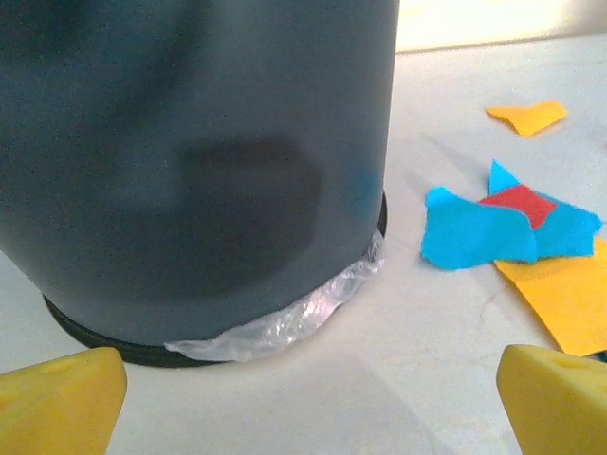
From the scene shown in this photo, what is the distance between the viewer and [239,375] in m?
0.18

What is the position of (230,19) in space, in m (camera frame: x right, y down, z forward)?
(-0.018, -0.050, 0.089)

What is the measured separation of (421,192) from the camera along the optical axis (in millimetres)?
261

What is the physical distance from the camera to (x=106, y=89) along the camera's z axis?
0.09 meters

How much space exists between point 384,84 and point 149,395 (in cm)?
17.4

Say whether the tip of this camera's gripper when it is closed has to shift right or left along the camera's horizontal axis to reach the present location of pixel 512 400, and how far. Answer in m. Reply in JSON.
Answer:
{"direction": "right", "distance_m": 0.049}

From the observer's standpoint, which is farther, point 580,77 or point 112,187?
point 580,77

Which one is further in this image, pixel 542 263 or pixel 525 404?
pixel 542 263

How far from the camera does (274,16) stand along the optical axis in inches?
3.68

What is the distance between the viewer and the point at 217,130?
105 mm

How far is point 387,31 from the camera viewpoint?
12.9cm

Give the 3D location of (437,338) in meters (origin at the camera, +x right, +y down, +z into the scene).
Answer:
(0.067, 0.056, 0.186)

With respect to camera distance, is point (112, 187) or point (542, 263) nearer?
point (112, 187)

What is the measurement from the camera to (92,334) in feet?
0.60

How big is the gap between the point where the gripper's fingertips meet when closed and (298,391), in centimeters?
8.9

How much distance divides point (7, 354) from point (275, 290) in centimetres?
15.3

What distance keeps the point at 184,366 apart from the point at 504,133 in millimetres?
293

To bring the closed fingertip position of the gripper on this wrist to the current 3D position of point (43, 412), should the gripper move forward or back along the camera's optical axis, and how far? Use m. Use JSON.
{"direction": "back", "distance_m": 0.025}

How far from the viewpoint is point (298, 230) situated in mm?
148

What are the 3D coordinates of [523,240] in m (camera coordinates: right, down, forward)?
(0.130, 0.008, 0.219)

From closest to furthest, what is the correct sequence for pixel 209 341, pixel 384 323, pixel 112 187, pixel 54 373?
pixel 54 373
pixel 112 187
pixel 209 341
pixel 384 323

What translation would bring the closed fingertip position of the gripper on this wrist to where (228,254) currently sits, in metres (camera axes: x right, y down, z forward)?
(-0.030, -0.025, 0.045)

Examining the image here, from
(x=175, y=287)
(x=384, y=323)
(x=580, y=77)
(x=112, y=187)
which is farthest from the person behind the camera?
(x=580, y=77)

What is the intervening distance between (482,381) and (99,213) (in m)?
0.17

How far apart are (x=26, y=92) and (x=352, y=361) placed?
16.2 cm

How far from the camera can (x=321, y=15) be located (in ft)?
0.33

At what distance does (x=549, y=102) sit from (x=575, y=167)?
87 mm
